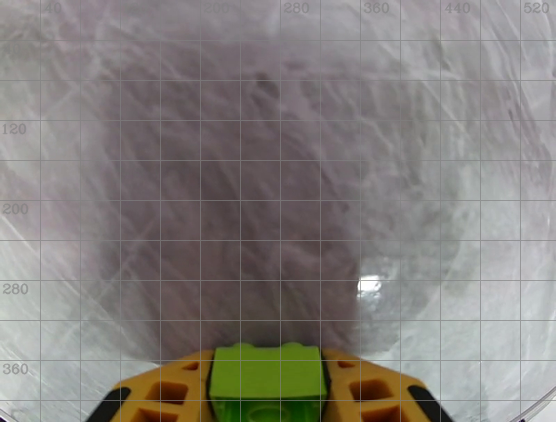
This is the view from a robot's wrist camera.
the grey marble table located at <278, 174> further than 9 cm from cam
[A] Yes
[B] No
B
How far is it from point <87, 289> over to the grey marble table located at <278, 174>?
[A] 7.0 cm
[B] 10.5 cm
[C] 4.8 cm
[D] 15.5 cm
A
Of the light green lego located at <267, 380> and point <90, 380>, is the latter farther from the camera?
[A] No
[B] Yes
B
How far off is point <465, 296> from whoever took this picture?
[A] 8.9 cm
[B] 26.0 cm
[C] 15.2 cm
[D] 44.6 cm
A
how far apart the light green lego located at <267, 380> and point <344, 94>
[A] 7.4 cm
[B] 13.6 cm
A
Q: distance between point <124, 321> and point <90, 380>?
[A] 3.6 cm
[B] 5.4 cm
B
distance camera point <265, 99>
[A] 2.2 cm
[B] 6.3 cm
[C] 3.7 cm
B
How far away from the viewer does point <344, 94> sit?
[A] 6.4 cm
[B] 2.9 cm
A
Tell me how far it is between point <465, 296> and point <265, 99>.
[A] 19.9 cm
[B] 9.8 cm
B
